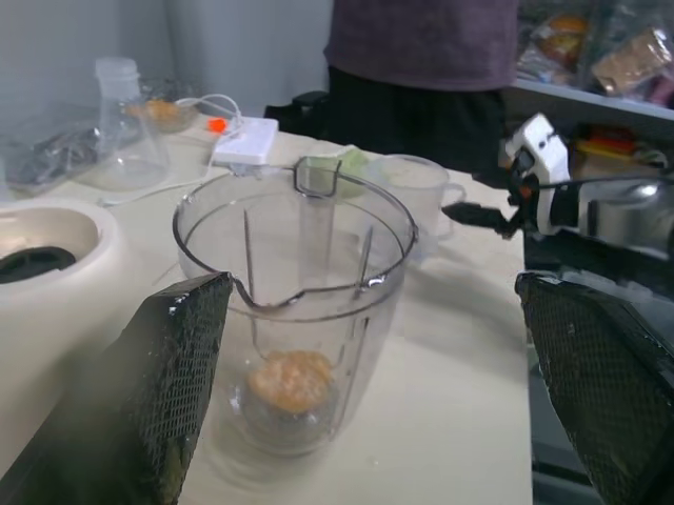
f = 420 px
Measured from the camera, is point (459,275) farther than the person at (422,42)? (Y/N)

N

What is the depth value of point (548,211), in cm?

39.8 centimetres

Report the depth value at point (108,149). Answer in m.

0.563 metres

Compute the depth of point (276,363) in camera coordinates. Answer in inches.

8.2 inches

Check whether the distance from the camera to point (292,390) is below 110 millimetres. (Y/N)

N

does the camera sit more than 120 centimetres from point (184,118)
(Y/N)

N

